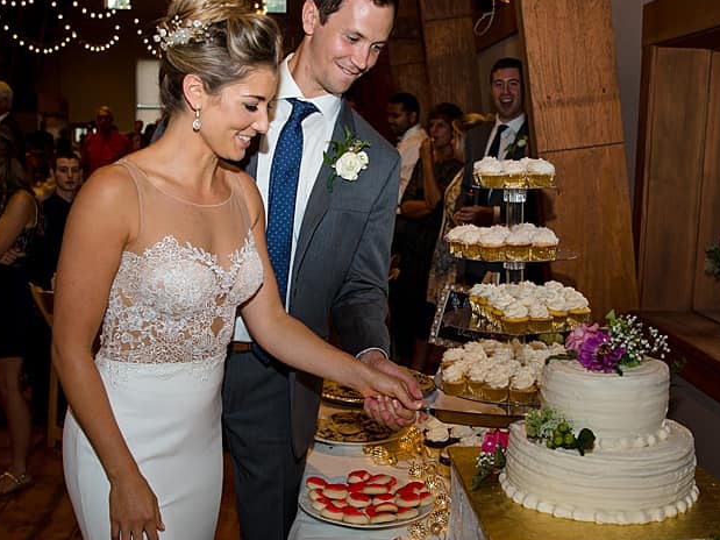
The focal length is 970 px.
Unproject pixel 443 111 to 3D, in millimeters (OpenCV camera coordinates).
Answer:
(538, -1018, 6199)

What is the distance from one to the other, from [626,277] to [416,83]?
6.64 metres

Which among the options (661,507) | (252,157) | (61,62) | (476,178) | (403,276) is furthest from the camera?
(61,62)

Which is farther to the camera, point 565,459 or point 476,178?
point 476,178

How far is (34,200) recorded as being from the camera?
14.4 ft

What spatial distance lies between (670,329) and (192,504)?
7.54 feet

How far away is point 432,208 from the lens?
630 cm

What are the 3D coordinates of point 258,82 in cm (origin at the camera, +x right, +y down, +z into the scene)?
(-19, -36, 184)

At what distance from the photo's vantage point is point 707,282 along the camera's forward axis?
13.2 feet

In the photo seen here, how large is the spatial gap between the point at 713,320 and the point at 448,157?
2785 mm

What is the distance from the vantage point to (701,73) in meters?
3.76

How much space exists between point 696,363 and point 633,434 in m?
1.80

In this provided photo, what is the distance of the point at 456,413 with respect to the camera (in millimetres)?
2630

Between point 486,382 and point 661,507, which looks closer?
point 661,507

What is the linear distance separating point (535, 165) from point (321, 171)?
2.77 feet

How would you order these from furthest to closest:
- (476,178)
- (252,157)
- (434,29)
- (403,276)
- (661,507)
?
(434,29) > (403,276) > (476,178) > (252,157) > (661,507)

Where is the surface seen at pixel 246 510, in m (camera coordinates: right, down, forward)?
(-0.28, 0.60, 2.40)

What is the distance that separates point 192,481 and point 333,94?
1006mm

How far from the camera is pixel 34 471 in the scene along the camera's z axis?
15.4ft

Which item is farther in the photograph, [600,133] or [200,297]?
[600,133]

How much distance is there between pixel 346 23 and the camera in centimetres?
225

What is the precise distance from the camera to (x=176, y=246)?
1.81 metres

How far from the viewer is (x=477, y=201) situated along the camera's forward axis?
449 centimetres
